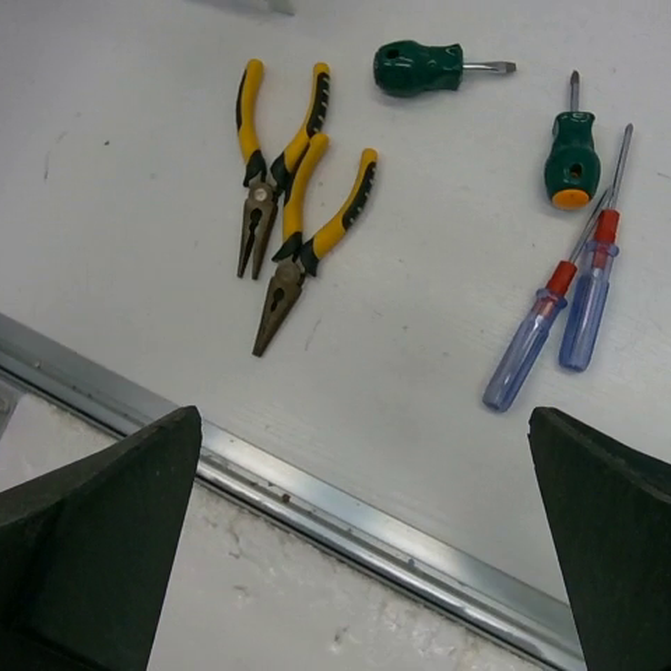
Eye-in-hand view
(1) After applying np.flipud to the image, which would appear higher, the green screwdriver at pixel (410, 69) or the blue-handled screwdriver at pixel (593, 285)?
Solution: the blue-handled screwdriver
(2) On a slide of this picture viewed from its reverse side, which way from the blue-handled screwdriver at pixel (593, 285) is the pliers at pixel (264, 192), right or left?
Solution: right
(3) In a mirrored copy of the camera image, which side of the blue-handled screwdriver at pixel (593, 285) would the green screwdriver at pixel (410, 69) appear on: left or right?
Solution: right
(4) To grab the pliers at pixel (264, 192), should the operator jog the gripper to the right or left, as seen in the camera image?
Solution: left
